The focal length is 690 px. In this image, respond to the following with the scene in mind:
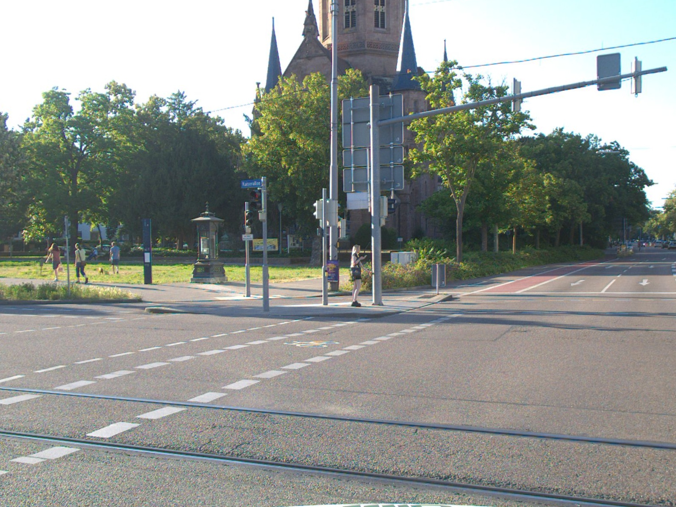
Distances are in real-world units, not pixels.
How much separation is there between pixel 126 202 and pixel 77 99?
16248mm

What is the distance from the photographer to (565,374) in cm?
854

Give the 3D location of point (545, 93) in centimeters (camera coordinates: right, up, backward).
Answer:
(571, 418, -1870)

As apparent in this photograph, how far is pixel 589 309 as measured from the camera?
18211 mm

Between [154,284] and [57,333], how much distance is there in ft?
58.3

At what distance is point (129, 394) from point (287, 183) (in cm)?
4529

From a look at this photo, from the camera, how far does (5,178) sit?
87.1 feet

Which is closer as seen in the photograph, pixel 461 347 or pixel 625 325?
pixel 461 347

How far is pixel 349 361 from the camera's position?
9.66 metres

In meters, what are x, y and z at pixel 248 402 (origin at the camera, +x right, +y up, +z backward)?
(-0.93, -1.48, -7.27)

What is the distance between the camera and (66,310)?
2049 cm

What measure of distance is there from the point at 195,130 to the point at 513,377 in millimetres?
63613

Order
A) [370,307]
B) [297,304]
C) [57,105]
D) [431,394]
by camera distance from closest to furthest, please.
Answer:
[431,394]
[370,307]
[297,304]
[57,105]

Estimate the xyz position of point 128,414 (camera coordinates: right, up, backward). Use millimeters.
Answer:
(-2004, -1469, -6687)

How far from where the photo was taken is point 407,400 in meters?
7.16

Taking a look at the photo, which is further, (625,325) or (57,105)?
(57,105)

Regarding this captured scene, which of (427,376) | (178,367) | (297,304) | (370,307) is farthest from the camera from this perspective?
(297,304)

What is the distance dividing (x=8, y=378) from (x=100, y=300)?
15.7 metres

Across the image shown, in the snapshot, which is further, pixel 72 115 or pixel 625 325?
pixel 72 115

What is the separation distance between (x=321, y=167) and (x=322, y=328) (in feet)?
129

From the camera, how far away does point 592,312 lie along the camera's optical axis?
1716 centimetres

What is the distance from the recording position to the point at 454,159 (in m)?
45.4

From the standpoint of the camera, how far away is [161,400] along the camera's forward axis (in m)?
7.31
